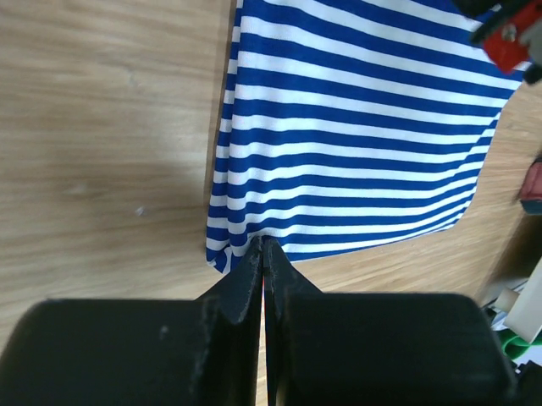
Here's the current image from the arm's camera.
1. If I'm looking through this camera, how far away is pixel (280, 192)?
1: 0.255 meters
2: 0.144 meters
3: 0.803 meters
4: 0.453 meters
2
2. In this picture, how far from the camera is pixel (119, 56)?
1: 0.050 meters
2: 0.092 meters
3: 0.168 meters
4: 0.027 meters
2
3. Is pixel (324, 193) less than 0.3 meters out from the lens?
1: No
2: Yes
2
